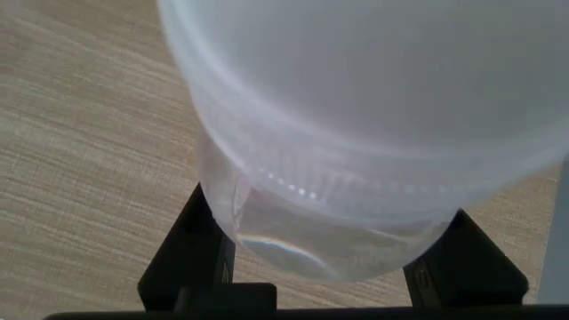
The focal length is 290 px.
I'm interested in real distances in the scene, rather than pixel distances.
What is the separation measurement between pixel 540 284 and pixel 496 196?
71 mm

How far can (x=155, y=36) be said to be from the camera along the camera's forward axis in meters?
0.224

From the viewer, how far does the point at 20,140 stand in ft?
0.672

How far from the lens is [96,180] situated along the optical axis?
0.204 m

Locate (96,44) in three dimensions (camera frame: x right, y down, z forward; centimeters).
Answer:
(-14.3, -8.6, 22.0)

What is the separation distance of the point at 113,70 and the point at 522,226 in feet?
1.098

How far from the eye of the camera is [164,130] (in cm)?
21.3

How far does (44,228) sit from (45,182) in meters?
0.031

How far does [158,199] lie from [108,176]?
0.130 ft

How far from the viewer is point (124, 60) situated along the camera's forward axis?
0.219m

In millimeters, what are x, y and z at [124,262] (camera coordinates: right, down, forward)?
(-110, 72, 197)

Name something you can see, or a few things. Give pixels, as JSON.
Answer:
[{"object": "bottle", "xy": [356, 133]}]

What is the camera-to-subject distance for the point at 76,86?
0.214 metres

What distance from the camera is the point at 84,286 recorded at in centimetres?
19.3

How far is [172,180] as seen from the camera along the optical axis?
207 millimetres
